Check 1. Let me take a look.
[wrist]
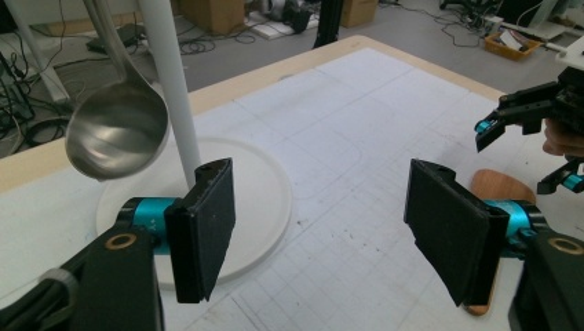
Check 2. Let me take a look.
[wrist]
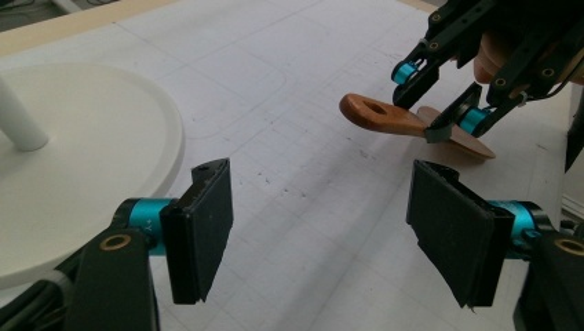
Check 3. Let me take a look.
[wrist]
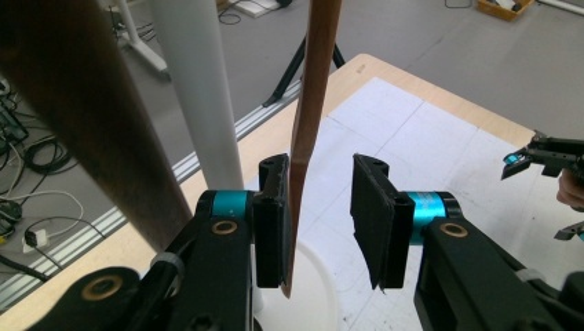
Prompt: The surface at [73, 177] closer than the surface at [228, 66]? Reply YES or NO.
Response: YES

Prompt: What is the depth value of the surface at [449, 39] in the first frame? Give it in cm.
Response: 261.7

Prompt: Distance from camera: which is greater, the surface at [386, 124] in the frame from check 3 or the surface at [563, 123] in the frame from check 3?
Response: surface at [563, 123] in the frame from check 3

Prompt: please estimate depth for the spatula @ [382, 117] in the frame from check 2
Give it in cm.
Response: 17.2

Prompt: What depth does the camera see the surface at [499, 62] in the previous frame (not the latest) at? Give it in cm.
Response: 22.0

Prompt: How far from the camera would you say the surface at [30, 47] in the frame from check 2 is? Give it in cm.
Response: 31.7

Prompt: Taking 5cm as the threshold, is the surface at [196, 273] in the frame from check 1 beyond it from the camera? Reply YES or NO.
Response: YES

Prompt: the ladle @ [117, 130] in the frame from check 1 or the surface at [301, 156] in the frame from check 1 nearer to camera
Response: ladle @ [117, 130] in the frame from check 1

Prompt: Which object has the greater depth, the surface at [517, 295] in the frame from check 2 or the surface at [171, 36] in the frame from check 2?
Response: surface at [171, 36] in the frame from check 2

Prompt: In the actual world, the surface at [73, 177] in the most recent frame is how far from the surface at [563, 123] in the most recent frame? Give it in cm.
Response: 245.1

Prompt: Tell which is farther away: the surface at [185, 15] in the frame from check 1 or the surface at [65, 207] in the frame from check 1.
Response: surface at [185, 15] in the frame from check 1

